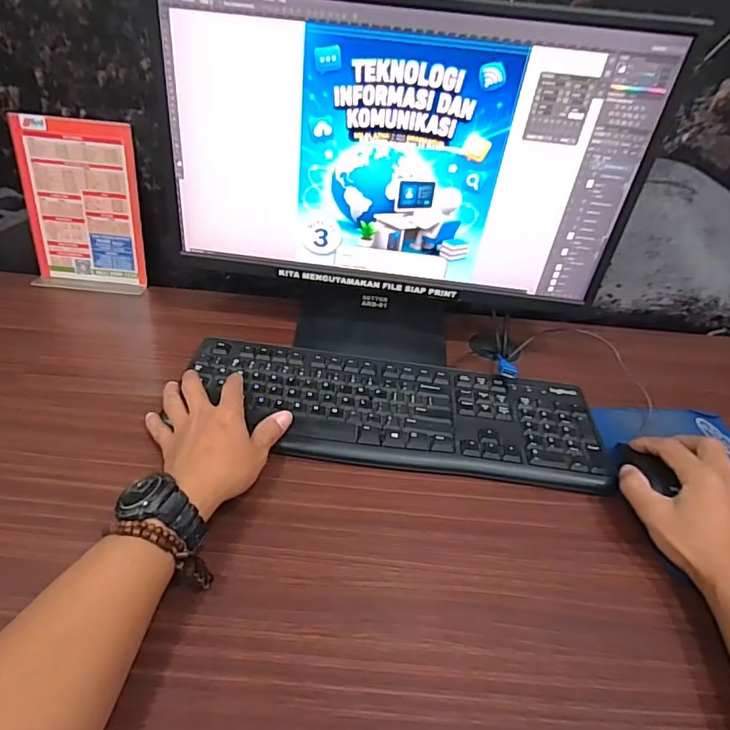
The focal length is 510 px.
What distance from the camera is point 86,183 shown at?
2.096ft

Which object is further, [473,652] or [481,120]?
[481,120]

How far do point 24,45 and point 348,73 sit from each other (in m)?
0.392

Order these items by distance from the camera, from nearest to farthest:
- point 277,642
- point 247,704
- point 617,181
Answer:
point 247,704 < point 277,642 < point 617,181

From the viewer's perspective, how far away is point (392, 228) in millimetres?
575

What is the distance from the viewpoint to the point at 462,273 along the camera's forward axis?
601 millimetres

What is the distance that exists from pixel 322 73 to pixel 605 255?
1.170 feet

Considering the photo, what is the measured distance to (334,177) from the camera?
1.786 ft

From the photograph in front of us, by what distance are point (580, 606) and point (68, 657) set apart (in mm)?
357

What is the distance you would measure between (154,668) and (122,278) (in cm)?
53.9

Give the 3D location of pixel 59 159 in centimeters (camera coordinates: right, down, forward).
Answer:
(-38.9, -26.1, 62.3)

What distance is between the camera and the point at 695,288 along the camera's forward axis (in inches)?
30.00

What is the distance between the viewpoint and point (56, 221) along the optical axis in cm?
65.8

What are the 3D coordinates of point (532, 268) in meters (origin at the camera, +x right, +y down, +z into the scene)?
(0.188, -0.110, 0.592)

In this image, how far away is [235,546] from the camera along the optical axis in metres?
0.408

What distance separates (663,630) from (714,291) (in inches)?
21.61

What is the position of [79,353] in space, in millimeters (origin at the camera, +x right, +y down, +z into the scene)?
(-343, -13, 586)

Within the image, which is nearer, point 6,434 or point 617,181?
point 6,434

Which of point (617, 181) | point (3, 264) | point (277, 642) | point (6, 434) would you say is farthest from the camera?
point (3, 264)

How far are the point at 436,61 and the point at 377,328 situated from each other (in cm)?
30.0

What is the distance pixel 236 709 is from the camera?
1.041 feet

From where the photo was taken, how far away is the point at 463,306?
76.9cm

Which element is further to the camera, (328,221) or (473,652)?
(328,221)
